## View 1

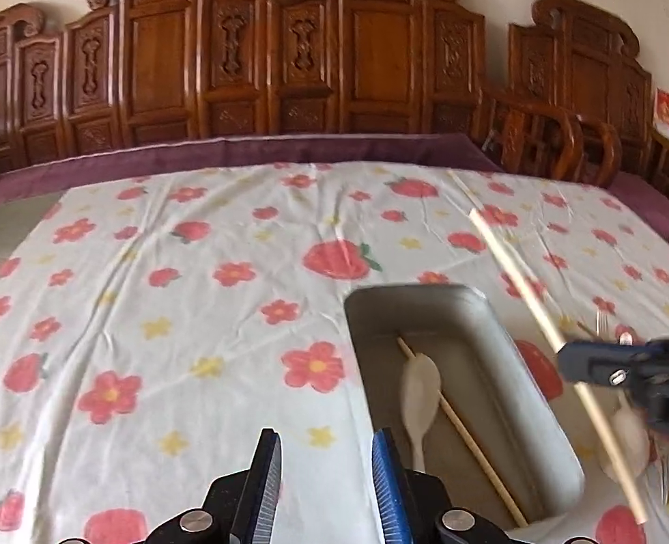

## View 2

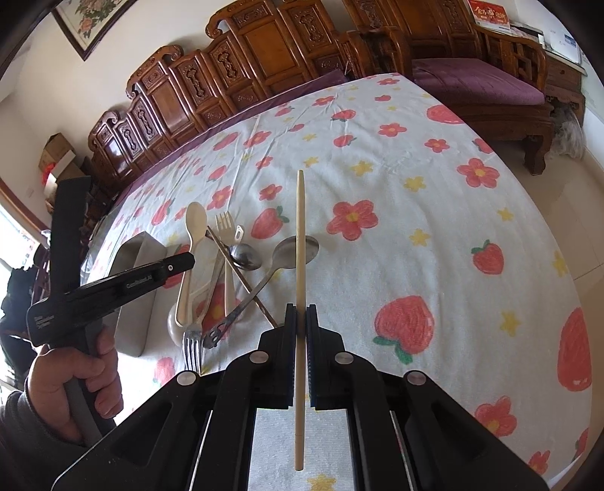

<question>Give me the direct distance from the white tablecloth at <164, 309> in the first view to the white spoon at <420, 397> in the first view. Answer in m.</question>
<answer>0.254 m</answer>
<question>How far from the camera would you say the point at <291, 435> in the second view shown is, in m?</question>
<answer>0.149 m</answer>
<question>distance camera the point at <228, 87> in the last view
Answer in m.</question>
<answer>0.989 m</answer>
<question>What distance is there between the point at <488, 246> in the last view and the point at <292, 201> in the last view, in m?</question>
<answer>0.236 m</answer>
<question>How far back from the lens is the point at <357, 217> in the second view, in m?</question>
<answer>0.241 m</answer>
